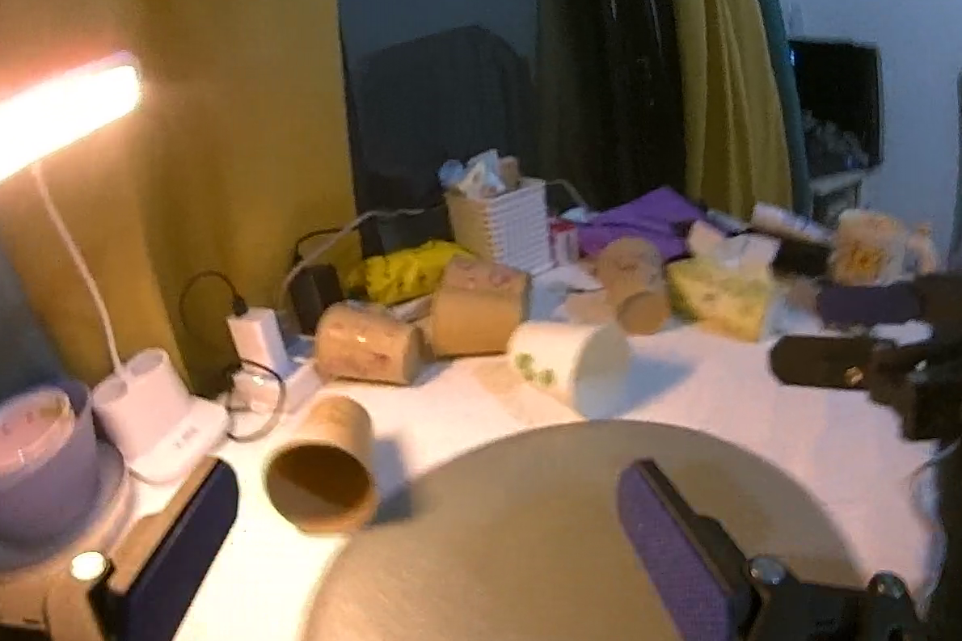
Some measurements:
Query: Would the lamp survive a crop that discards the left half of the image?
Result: No.
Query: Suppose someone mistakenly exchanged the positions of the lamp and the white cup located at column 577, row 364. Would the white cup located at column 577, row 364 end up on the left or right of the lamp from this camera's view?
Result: Left.
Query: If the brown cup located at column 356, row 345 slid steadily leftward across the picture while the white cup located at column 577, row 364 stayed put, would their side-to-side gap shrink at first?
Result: No.
